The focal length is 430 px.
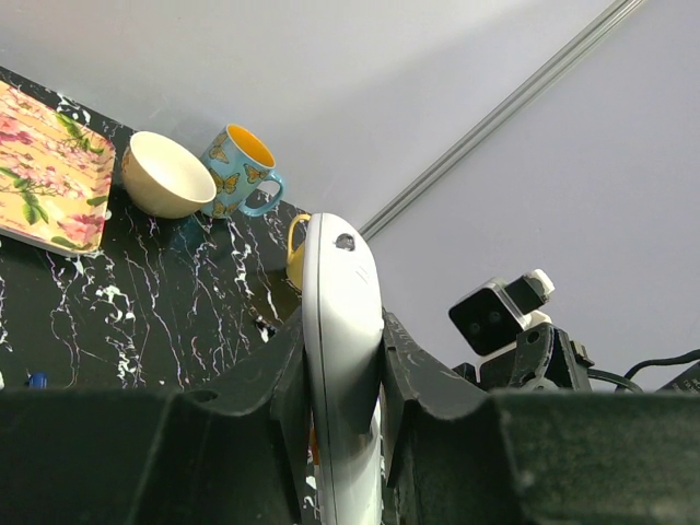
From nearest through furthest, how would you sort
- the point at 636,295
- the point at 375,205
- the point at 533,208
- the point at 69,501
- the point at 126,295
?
the point at 69,501, the point at 126,295, the point at 636,295, the point at 533,208, the point at 375,205

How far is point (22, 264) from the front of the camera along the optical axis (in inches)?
14.10

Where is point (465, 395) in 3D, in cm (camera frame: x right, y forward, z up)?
(2.1, 7.7, -2.3)

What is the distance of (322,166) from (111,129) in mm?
378

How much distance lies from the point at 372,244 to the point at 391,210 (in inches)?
3.69

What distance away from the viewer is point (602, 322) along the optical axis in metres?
0.723

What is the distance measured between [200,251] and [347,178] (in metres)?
0.425

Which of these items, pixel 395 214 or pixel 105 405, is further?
pixel 395 214

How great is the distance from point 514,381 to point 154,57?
59.4cm

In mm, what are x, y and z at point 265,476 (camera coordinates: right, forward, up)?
(-12, 59, -29)

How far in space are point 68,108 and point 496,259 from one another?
751 millimetres

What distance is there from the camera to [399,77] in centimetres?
75.0

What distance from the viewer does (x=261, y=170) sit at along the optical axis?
591 mm

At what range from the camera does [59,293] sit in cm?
36.7

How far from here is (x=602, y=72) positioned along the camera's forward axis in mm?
826

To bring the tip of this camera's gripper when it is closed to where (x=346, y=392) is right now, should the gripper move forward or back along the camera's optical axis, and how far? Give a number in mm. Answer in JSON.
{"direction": "back", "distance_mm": 44}

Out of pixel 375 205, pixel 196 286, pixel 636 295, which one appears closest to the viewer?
pixel 196 286

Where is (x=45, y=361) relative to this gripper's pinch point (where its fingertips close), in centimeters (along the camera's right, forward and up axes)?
(-23.2, 17.3, -5.3)

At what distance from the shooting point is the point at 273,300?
23.99 inches

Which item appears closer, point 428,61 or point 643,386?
point 643,386

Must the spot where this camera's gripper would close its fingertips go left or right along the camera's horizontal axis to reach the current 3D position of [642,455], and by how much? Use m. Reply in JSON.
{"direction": "right", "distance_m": 0.023}

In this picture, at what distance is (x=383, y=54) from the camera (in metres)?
0.701

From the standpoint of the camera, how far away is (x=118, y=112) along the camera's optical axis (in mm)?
597

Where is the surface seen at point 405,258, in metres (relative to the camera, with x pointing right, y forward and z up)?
(0.123, 0.978, 0.018)

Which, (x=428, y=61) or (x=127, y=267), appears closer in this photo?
(x=127, y=267)

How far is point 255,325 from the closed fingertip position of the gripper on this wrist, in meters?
0.414

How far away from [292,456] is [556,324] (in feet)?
2.576
